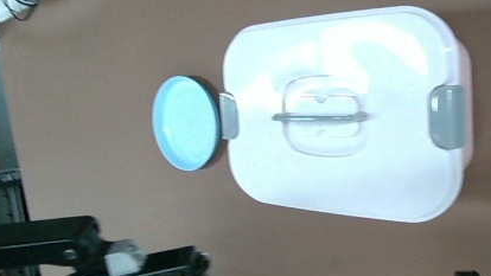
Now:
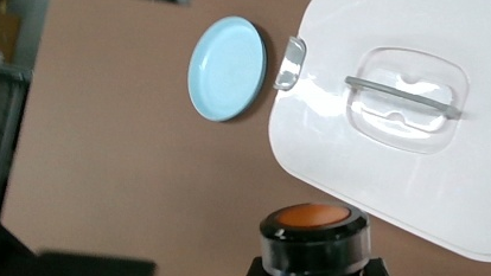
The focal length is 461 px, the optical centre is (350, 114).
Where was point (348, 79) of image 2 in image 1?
[275, 117]
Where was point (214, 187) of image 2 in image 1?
[214, 225]
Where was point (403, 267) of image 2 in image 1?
[383, 236]
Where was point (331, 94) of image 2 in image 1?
[268, 130]
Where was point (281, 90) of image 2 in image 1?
[230, 138]
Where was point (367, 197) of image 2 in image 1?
[323, 202]
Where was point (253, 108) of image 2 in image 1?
[220, 149]
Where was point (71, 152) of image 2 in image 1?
hidden
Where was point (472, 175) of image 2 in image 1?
[391, 161]
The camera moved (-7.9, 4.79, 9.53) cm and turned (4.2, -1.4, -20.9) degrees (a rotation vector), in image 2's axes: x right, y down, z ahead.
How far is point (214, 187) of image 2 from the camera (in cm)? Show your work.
Match in image 1: (214, 225)
Lens distortion: small
With the camera's turn undone = (214, 225) rotated by (-4.2, 1.4, 20.9) degrees = (187, 205)
Parallax in x = 187 - 214 = -27 px
Pixels from centre = 187 - 350 = -163 px
Depth = (focal length × move right - pixels from centre × move ahead) / parallax = (461 × (-7.9) - (-163) × 9.53) / (-27) = (-3641.9 - (-1553.39)) / (-27) = -2088.51 / (-27) = 77.4 cm
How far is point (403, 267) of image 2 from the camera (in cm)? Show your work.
Match in image 1: (383, 236)
Lens distortion: small
With the camera's turn undone = (383, 236) rotated by (-4.2, 1.4, 20.9) degrees = (342, 278)
Parallax in x = 342 - 403 = -61 px
Pixels from centre = 342 - 350 = -8 px
Depth = (focal length × move right - pixels from centre × move ahead) / parallax = (461 × (-7.9) - (-8) × 9.53) / (-61) = (-3641.9 - (-76.24)) / (-61) = -3565.66 / (-61) = 58.5 cm
